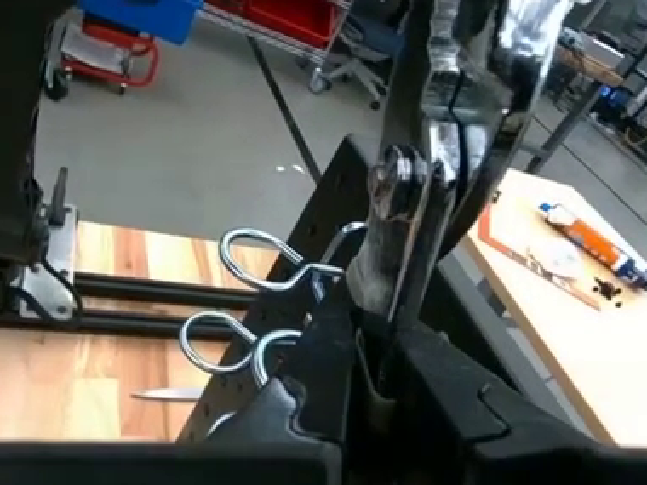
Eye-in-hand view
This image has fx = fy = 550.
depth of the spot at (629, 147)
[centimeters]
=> 470.4 cm
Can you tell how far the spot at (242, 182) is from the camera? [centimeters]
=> 240.0 cm
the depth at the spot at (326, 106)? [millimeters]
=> 3421 mm
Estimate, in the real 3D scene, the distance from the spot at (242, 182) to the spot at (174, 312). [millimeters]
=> 1779 mm
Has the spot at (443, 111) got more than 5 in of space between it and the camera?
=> No
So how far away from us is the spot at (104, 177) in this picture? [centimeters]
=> 200.5 cm
